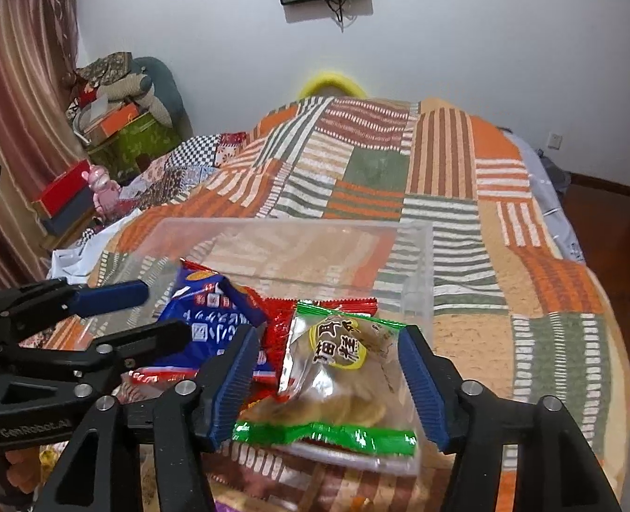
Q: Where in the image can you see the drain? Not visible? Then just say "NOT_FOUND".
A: NOT_FOUND
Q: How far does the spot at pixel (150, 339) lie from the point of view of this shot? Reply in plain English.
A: Along the camera's viewing axis, the spot at pixel (150, 339) is 112 mm out.
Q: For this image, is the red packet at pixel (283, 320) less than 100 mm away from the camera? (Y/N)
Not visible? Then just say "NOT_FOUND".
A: N
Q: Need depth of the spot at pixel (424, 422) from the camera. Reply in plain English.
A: The scene depth at the spot at pixel (424, 422) is 75 mm.
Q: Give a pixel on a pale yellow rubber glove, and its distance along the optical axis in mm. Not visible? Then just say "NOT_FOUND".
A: NOT_FOUND
